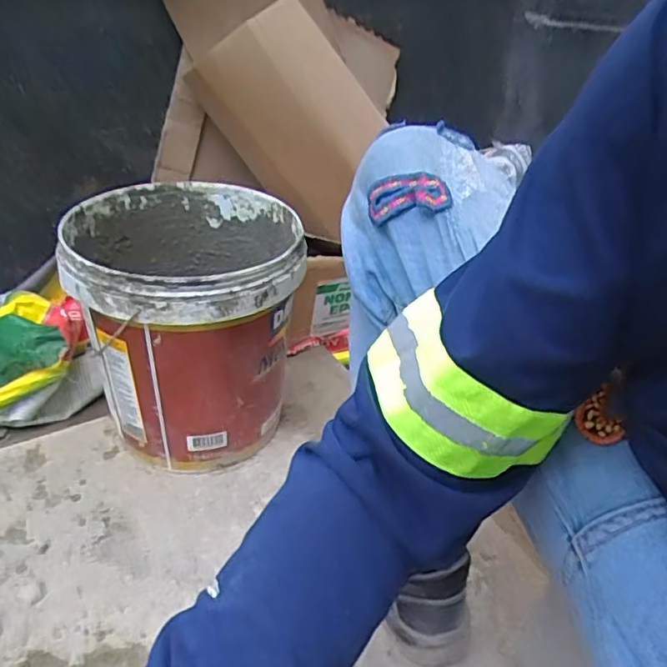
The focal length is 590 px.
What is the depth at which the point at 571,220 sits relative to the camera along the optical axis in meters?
0.251

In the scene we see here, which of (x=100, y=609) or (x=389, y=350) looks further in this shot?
(x=100, y=609)

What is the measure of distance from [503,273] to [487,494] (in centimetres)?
11.7

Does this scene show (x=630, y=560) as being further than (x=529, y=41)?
No

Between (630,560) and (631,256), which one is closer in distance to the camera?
(631,256)

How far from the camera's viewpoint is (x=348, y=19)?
1.189m

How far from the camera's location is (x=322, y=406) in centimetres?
95.3

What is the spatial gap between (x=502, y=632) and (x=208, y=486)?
40.9cm

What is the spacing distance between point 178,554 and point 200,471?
4.97 inches

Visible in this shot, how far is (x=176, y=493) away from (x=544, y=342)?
64.7 cm

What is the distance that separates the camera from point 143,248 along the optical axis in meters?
0.857

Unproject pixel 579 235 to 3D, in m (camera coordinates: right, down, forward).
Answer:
(0.104, -0.042, 0.249)

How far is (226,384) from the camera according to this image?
2.445ft

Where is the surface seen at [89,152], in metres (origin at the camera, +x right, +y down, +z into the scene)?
(-0.422, -0.312, 1.013)

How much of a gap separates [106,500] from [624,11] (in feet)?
4.803

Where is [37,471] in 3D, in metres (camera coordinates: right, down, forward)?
(-0.400, 0.187, 0.792)

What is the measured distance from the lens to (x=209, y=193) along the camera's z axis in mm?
849

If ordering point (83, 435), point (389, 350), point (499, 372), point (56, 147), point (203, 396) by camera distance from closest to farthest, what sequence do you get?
1. point (499, 372)
2. point (389, 350)
3. point (203, 396)
4. point (83, 435)
5. point (56, 147)

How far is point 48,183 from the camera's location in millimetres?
995

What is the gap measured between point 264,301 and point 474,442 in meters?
0.431

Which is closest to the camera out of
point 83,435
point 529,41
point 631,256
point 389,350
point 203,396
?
point 631,256

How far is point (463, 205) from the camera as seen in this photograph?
441mm

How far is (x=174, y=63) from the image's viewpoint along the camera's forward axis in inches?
43.65
